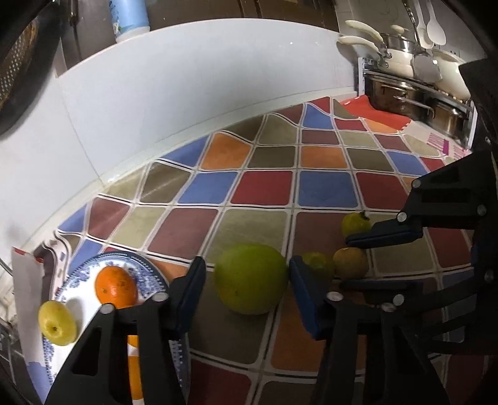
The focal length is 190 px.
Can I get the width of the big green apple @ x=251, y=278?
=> 45 mm.
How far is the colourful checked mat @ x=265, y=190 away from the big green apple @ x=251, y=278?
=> 136 mm.
